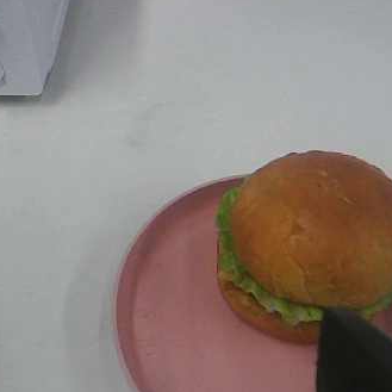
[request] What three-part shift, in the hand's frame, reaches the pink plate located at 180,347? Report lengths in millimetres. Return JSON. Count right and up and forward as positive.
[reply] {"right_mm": 20, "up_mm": -153, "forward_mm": 214}
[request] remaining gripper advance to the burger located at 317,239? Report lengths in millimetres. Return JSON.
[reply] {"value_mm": 174}
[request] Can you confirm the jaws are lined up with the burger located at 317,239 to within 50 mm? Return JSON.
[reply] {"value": false}
